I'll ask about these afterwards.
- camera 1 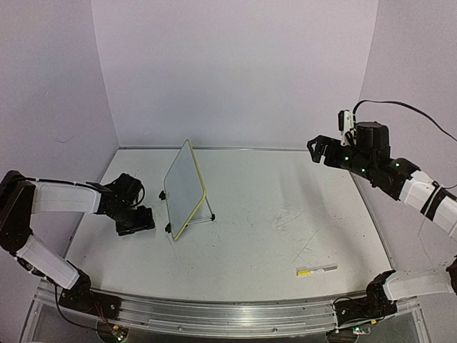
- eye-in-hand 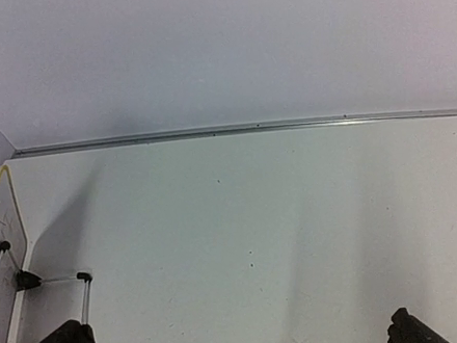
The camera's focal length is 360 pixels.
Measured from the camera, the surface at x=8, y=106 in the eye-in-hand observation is 74.5 cm away.
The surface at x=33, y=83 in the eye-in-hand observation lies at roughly 67.0 cm from the camera.
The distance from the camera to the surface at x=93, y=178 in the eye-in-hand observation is 65.7 cm.
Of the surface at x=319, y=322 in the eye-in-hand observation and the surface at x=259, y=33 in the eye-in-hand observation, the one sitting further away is the surface at x=259, y=33 in the eye-in-hand observation.
